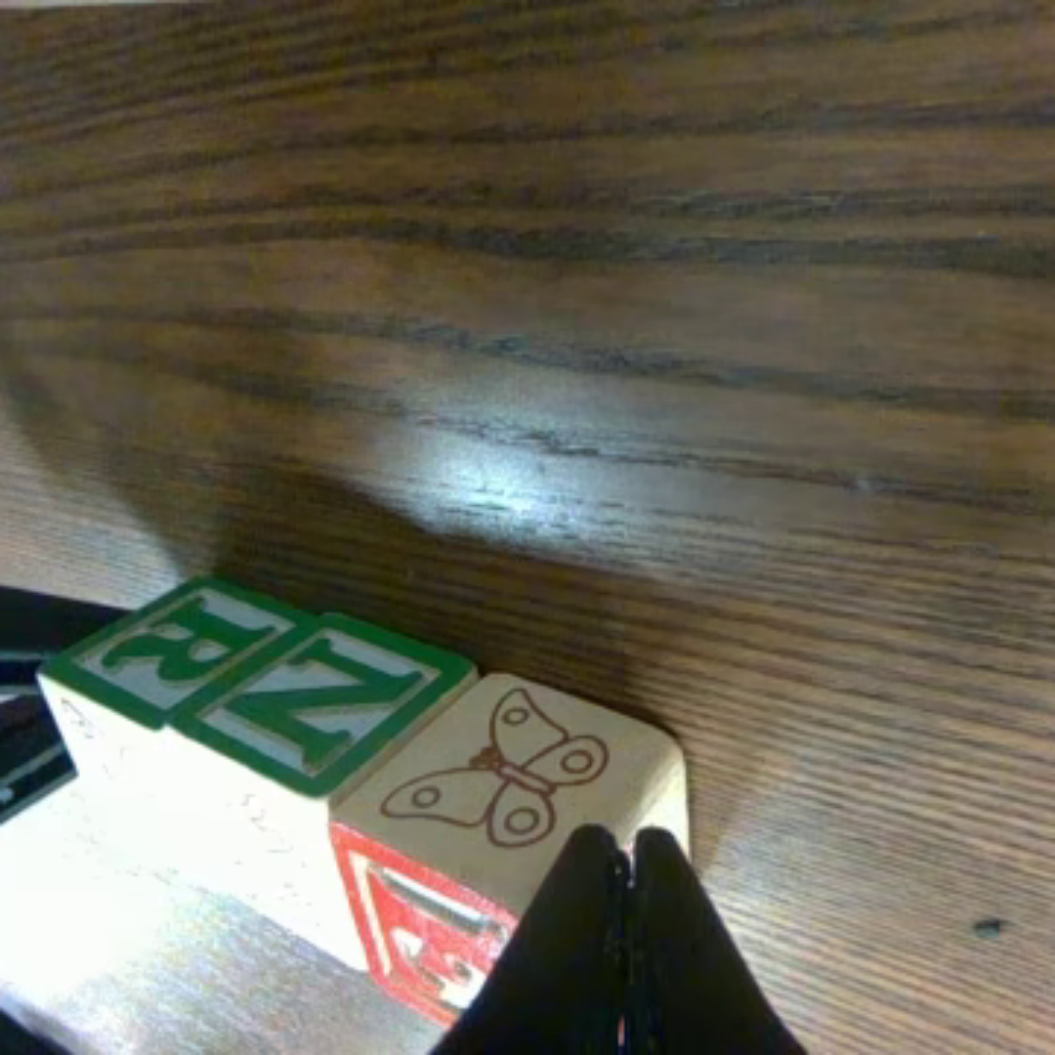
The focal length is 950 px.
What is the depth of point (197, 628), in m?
0.14
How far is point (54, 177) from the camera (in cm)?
13.1
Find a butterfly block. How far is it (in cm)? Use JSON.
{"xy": [528, 763], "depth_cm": 11.1}
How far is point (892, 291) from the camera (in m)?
0.08
